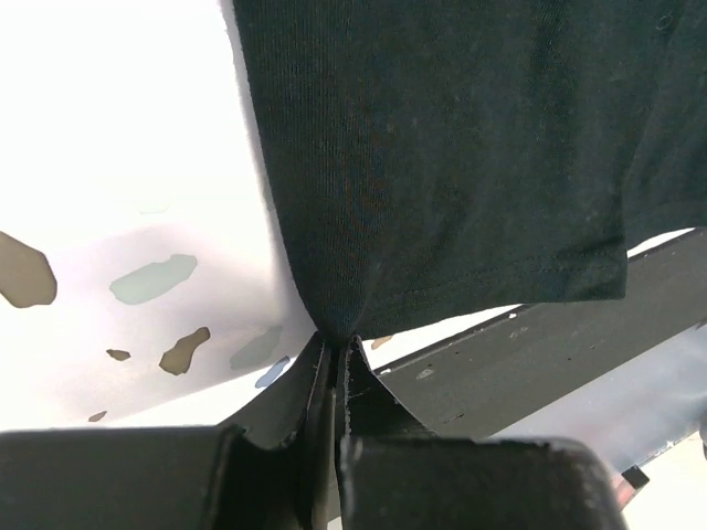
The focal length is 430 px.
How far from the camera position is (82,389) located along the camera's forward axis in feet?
0.380

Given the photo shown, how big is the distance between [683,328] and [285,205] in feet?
1.133

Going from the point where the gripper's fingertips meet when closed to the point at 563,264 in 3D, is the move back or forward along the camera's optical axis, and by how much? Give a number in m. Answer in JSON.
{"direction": "forward", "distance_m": 0.026}

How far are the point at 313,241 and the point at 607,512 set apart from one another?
0.096 metres

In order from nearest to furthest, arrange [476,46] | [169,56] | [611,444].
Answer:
1. [169,56]
2. [476,46]
3. [611,444]

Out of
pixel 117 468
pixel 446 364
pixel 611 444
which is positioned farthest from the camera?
pixel 611 444

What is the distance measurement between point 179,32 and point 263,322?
8.0 centimetres

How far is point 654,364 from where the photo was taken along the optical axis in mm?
351

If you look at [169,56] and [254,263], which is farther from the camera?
[254,263]

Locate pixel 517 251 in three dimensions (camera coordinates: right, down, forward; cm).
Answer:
(5.9, -0.6, 16.0)

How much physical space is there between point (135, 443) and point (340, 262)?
0.307 ft

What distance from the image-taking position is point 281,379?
0.098 metres

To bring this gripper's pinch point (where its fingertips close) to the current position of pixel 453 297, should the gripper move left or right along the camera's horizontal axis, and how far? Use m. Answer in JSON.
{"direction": "right", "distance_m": 0.043}

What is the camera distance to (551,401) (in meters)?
0.281

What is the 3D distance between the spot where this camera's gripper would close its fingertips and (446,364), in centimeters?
7.0

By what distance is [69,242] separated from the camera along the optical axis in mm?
91

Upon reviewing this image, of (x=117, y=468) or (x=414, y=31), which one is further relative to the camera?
(x=414, y=31)

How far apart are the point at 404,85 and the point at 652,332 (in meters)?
0.286

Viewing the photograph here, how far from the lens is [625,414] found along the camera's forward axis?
411mm

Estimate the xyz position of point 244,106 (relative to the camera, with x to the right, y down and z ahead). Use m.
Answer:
(-0.025, -0.035, 0.091)

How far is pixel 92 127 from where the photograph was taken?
8.1 cm

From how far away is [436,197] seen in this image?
0.417 ft

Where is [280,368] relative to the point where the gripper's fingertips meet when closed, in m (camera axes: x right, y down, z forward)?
(-0.020, 0.010, 0.000)

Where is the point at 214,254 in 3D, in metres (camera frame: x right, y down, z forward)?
(-0.037, -0.004, 0.110)

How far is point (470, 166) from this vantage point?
0.414 feet

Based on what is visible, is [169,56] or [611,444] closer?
[169,56]
